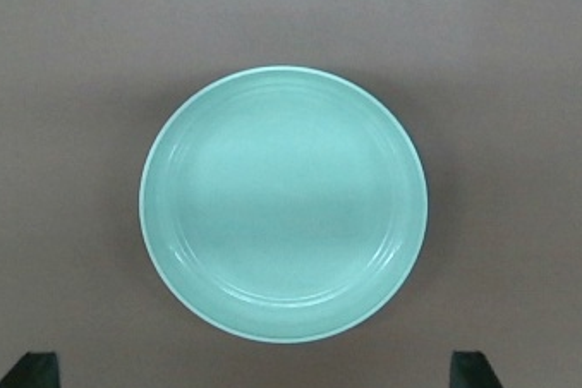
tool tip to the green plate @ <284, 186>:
313 mm
